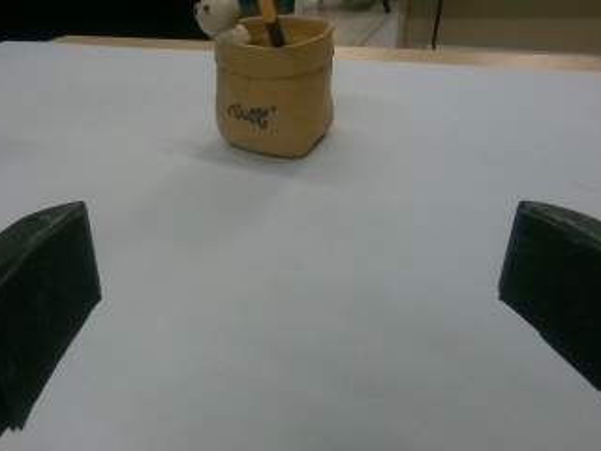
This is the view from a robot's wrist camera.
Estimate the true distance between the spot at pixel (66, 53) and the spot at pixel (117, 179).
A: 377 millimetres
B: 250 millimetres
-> A
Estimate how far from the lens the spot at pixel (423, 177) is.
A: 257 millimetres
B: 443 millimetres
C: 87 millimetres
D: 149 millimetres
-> A
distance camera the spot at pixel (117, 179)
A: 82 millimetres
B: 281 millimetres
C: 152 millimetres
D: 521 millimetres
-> B
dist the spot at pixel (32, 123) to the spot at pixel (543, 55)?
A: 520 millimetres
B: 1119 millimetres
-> A
